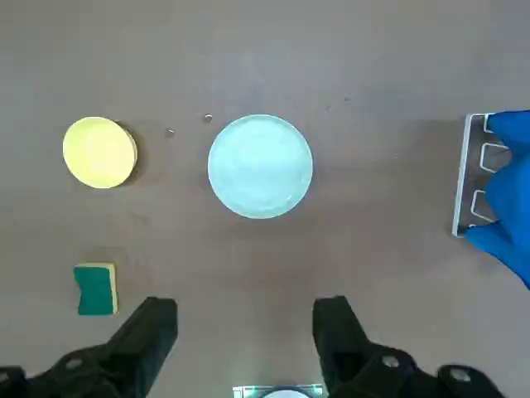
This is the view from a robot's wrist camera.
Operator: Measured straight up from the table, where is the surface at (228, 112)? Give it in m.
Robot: Roughly 0.000 metres
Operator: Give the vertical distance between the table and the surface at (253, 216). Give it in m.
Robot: Roughly 0.016 metres
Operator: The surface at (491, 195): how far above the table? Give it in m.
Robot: Roughly 0.085 metres
